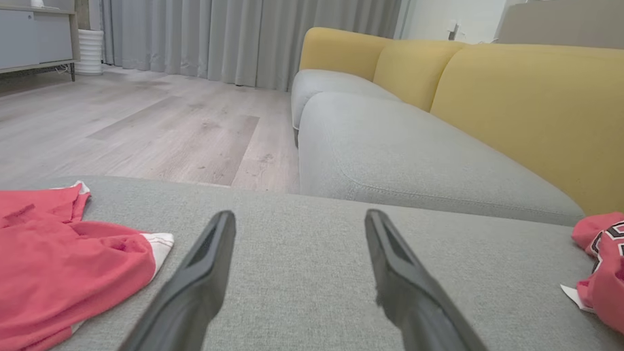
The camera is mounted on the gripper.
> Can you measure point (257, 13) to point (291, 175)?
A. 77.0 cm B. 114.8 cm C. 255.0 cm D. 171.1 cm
C.
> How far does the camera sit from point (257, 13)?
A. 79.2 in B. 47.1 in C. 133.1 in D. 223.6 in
C.
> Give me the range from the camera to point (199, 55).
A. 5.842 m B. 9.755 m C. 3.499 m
C.
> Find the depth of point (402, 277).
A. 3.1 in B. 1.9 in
A.
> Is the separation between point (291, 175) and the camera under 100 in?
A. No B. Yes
B.
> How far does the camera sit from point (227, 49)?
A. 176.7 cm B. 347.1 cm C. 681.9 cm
B.
